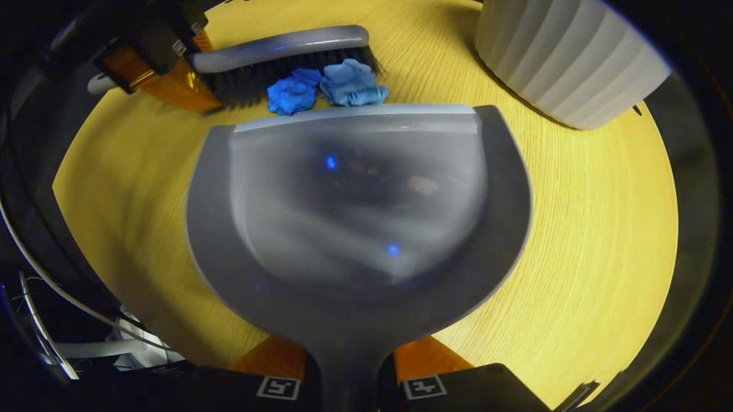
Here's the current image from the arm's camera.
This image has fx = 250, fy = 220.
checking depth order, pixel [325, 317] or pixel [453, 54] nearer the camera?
pixel [325, 317]

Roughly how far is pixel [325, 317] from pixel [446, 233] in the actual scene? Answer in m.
0.090 m

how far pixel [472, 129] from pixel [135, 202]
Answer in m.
0.307 m

